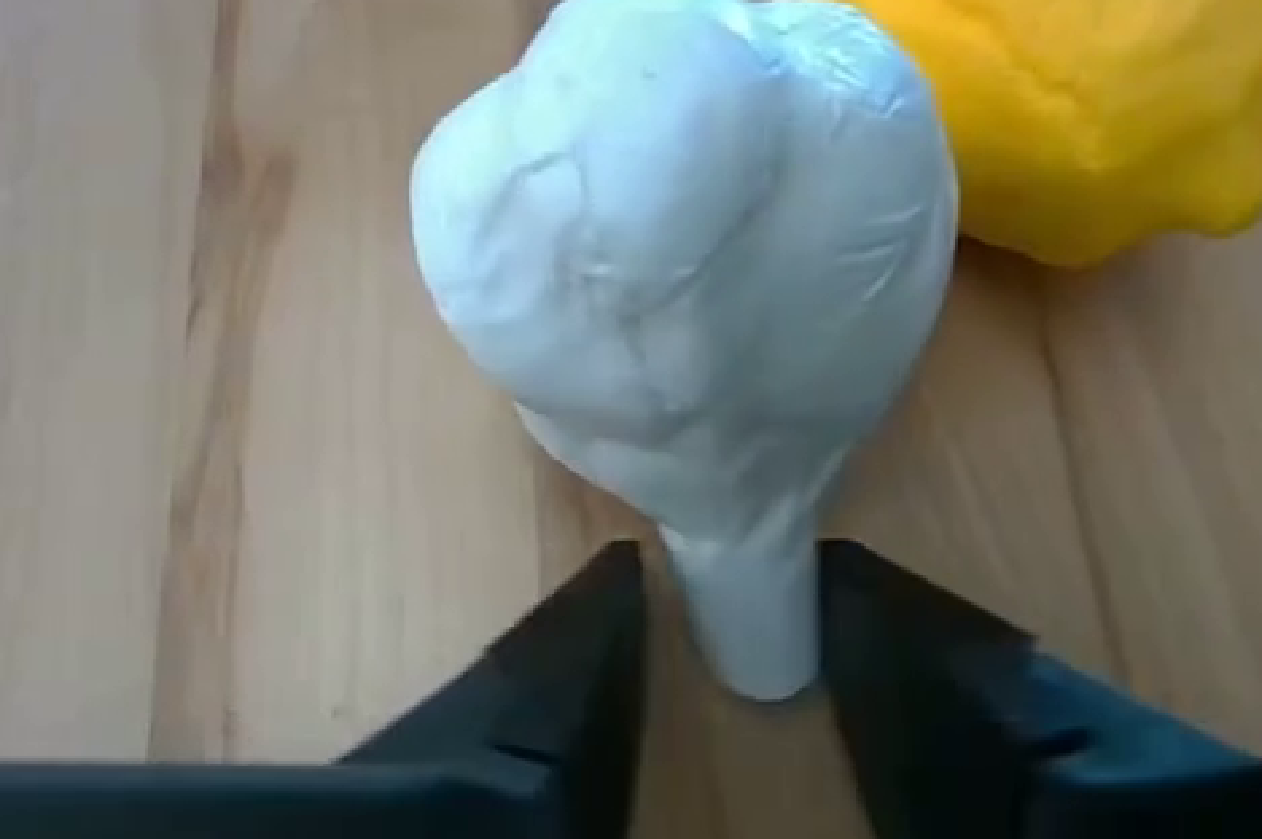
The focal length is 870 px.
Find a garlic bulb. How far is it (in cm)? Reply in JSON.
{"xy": [684, 189], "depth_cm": 6.6}
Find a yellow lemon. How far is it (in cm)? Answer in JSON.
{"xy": [1115, 57], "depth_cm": 8.6}
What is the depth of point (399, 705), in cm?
10.4
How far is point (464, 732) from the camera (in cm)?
6.1
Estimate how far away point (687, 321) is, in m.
0.072
